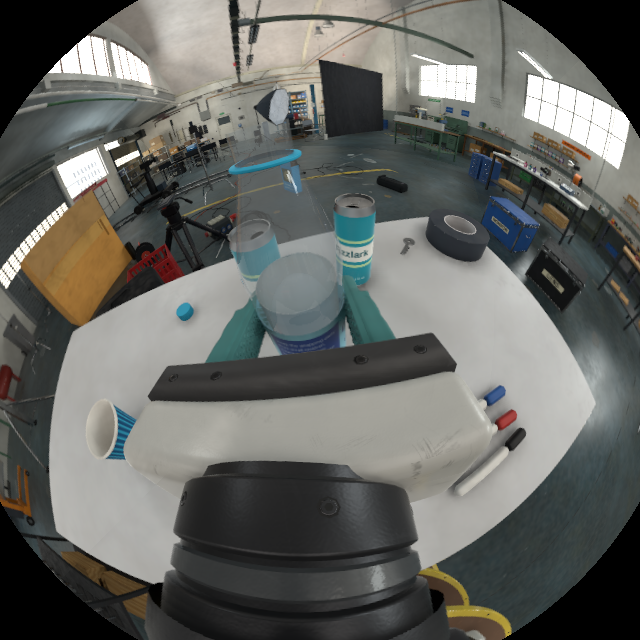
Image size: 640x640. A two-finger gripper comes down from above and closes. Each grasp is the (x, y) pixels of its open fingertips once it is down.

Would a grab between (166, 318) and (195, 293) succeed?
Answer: No

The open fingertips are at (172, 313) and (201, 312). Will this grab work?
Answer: Yes

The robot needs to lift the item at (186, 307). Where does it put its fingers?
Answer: [[175, 323], [196, 303]]

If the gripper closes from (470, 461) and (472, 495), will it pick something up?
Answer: Yes

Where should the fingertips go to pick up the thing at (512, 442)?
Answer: [[485, 450], [496, 471]]

